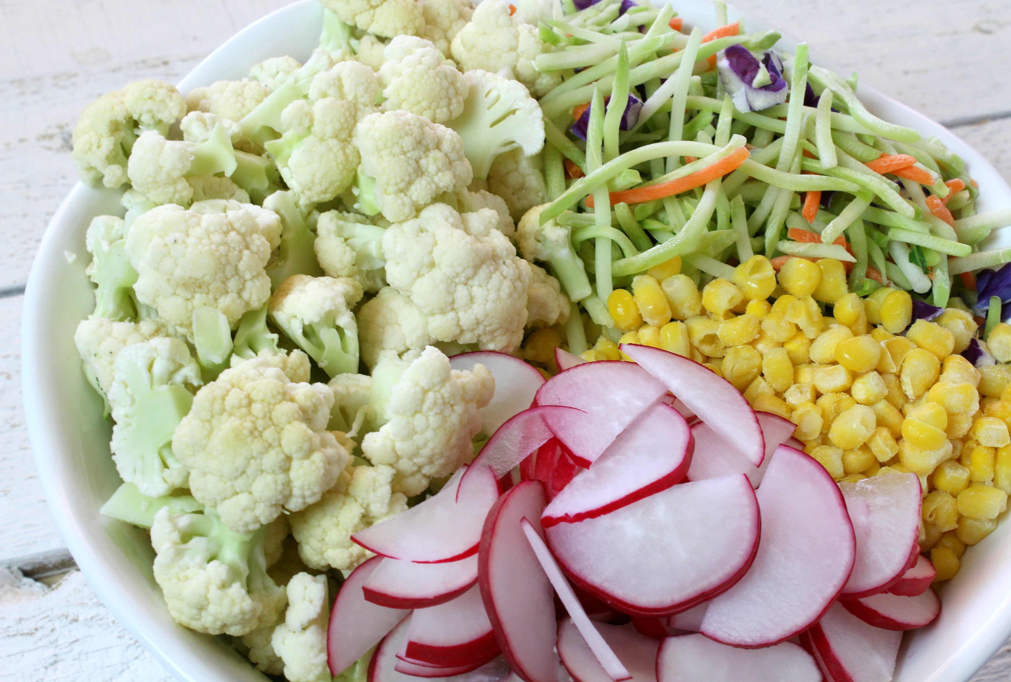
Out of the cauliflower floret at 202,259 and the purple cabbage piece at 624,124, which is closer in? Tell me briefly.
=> The cauliflower floret.
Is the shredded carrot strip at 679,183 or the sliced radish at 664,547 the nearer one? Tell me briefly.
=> Closer: the sliced radish
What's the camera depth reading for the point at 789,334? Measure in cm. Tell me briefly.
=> The depth is 22.0 cm.
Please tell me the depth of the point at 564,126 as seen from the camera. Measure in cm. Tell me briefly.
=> Its depth is about 24.3 cm.
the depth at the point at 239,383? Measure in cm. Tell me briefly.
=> Around 17.9 cm.
